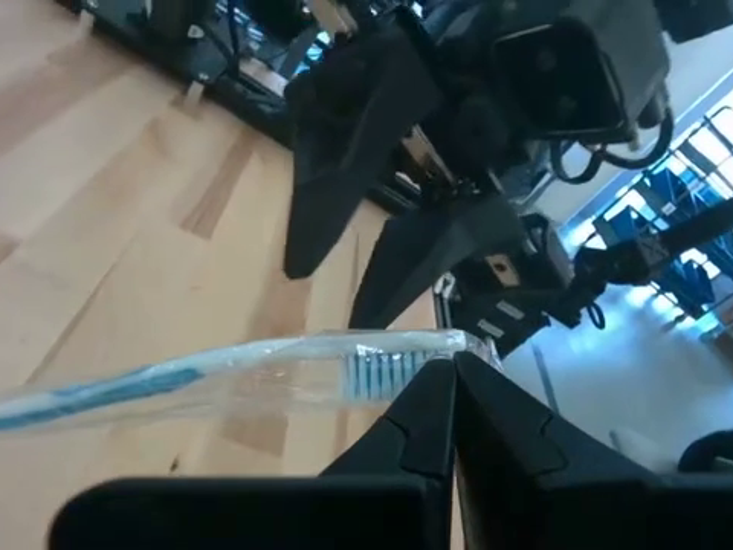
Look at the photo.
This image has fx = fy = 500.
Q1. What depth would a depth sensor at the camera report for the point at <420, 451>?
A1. 0.062 m

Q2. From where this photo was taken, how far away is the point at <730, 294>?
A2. 4.326 m

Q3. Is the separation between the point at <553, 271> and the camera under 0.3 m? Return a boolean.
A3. True

